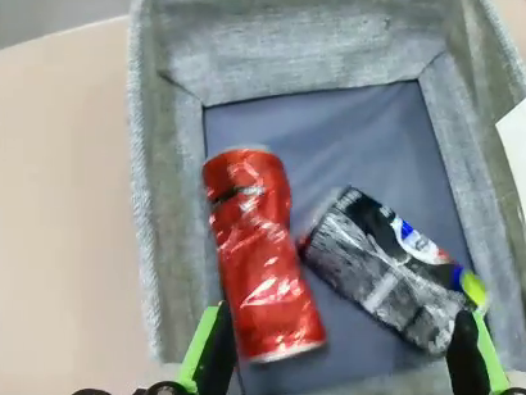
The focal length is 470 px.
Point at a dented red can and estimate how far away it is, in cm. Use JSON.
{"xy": [261, 272], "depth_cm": 25.1}
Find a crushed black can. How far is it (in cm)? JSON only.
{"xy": [390, 267], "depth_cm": 25.4}
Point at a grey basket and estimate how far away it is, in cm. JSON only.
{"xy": [286, 35], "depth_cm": 30.5}
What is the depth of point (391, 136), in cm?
32.6
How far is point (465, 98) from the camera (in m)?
0.32
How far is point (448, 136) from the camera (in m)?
0.32
